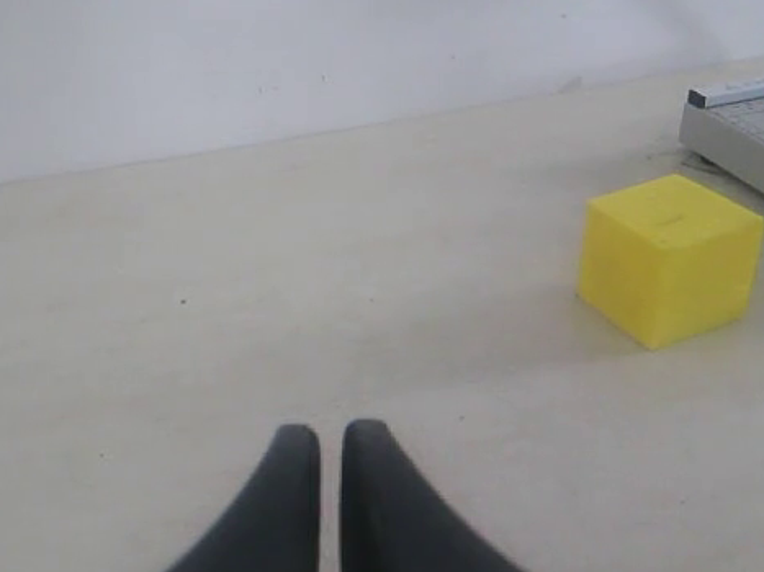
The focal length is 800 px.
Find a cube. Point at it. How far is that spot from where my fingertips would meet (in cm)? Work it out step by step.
Where the fingertips would meet: pixel (340, 512), depth ≈ 12.0 cm
Cube: pixel (673, 257), depth ≈ 37.6 cm
Forward = object depth − fingertip depth = 37.6 − 12.0 = 25.6 cm
Right of the fingertips ≈ 15.8 cm
Down from the fingertips ≈ -5.1 cm
Total distance = √(forward² + right² + down²) = √(25.6² + 15.8² + (-5.1)²) = 30.5 cm
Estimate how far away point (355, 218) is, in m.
0.54
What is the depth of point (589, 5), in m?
0.67
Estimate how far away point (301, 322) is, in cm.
44.5
